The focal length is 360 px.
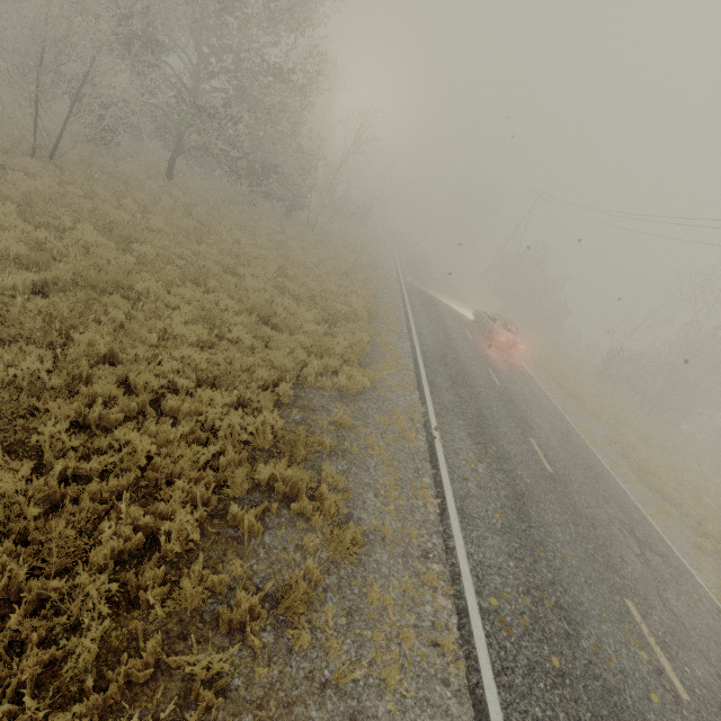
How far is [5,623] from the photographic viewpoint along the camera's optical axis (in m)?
3.38

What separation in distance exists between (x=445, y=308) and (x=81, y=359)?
20089mm

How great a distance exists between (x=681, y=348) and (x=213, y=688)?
30003 millimetres

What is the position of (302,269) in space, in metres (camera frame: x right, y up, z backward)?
(-2.57, 4.02, -15.98)

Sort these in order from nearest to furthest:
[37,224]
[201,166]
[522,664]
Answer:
[522,664] < [37,224] < [201,166]

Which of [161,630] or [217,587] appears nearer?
[161,630]

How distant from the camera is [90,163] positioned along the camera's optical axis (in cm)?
1498

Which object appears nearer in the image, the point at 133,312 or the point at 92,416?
the point at 92,416

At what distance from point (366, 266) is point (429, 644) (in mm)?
20643

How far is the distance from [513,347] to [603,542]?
13.0m

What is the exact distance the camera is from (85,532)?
4285 millimetres

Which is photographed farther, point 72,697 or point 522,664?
point 522,664

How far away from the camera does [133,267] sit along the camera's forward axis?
952 cm

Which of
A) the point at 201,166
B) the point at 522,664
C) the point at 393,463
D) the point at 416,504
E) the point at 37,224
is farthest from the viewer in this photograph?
the point at 201,166

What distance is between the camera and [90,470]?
4.87 meters

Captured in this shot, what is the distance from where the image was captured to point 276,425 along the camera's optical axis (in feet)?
21.1

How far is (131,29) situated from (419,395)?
17434 mm

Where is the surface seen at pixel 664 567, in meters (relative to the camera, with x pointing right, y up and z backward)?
(7.20, -4.91, -8.55)

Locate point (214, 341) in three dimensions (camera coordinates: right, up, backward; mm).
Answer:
(-3446, 439, -8516)

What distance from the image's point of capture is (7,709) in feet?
9.16

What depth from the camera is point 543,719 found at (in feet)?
14.5

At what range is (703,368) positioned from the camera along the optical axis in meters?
23.4

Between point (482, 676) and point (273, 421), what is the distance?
15.2 feet
